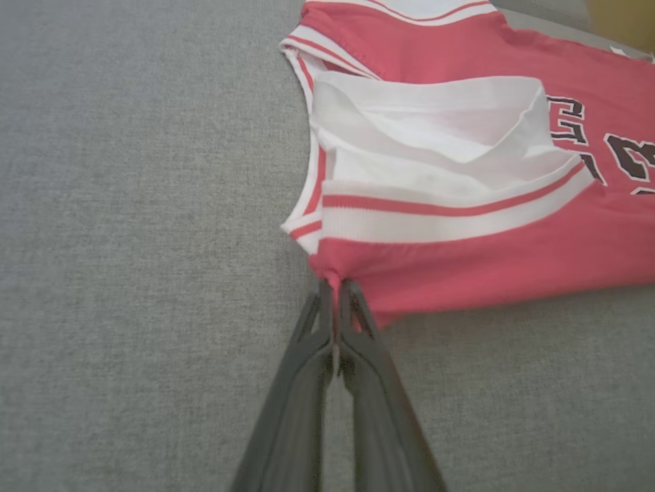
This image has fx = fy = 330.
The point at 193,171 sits 0.151 m from the camera.
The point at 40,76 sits 0.167 m from the camera.
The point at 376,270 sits 0.109 m from the camera.
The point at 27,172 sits 0.137 m from the camera.
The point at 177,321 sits 0.121 m from the camera.
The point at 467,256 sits 0.123 m from the camera.
